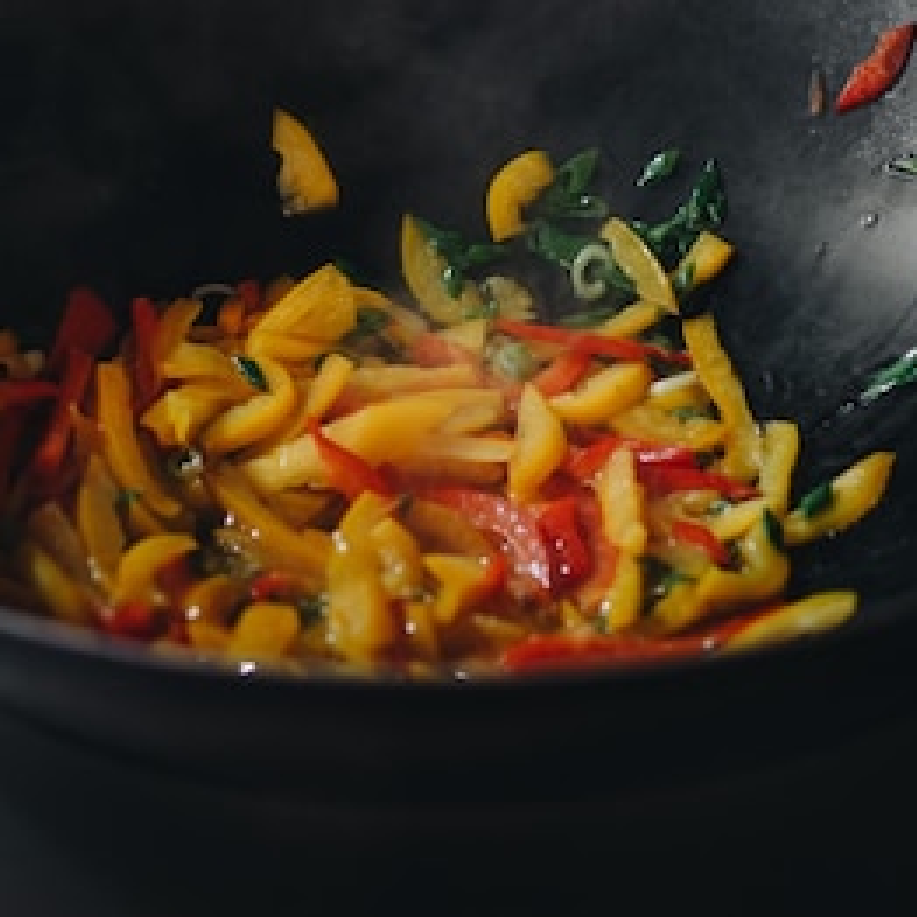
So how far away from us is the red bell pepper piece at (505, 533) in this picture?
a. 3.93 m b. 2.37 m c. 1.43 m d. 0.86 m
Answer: d. 0.86 m
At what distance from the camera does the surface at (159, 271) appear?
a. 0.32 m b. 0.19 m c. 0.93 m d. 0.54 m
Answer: c. 0.93 m
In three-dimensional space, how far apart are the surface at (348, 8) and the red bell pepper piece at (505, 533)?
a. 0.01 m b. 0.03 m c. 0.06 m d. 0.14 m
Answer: d. 0.14 m
